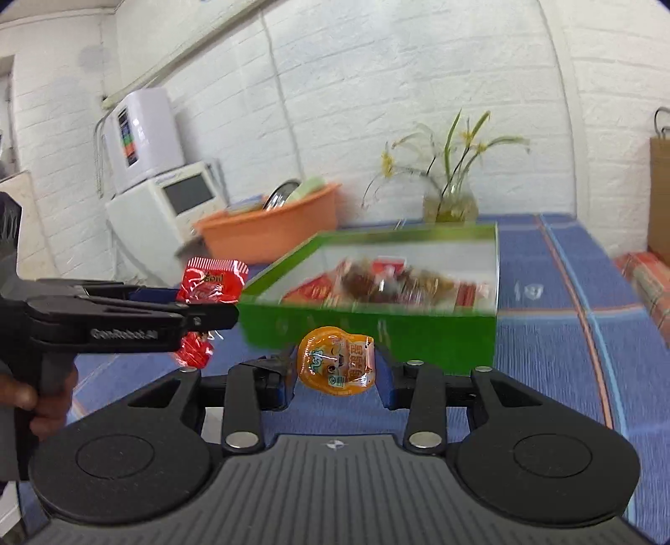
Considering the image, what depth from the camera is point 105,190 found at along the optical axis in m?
0.92

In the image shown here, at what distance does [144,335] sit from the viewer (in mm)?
125

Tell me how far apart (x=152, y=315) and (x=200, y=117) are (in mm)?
937

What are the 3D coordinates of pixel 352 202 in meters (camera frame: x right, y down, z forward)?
(0.038, -0.176, 0.762)

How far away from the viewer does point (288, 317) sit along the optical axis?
30.4cm

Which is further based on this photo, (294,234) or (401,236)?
(294,234)

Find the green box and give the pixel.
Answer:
(377, 330)

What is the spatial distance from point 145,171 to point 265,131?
36.9 centimetres

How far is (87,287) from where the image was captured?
0.17 m

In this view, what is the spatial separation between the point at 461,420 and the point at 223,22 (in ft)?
3.25

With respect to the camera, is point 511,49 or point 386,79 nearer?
point 511,49

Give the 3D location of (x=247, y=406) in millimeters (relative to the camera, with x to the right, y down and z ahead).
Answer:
(-21, 32, 67)

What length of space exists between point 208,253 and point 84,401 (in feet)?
2.11

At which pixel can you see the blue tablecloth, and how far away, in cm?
(544, 343), 24.4 cm

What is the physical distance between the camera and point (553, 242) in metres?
0.43

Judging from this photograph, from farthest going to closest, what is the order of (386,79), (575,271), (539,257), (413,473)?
(386,79), (539,257), (575,271), (413,473)

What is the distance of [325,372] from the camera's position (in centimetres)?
12.6

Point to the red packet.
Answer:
(211,278)

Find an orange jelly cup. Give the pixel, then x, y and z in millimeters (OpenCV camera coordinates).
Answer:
[335, 360], at (-1, 36, 127)

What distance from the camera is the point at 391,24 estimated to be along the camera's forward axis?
517 mm

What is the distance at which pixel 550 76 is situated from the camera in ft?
1.40
